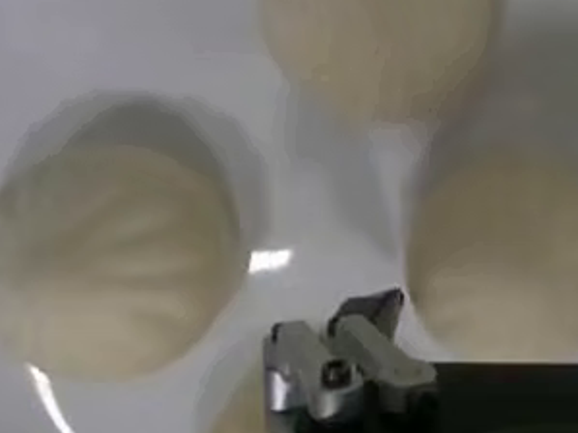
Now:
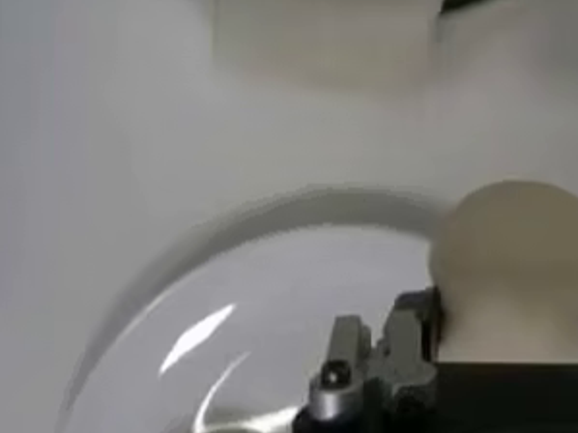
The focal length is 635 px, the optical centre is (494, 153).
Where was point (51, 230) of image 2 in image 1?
out of view
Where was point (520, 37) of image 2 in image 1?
out of view
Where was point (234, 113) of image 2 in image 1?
out of view
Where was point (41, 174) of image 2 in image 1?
out of view
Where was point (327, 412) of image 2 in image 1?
on the gripper
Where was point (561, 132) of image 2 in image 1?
out of view
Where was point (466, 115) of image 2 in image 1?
out of view
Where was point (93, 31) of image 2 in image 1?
out of view
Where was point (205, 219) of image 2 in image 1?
out of view
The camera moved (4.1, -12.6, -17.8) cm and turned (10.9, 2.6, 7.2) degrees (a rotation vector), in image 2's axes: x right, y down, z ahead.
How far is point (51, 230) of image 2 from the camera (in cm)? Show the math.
In image 1: out of view, so can't triangulate
Depth by eye ≈ 40.2 cm
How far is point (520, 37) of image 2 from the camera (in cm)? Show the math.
In image 1: out of view, so can't triangulate
Depth by eye ≈ 47.1 cm
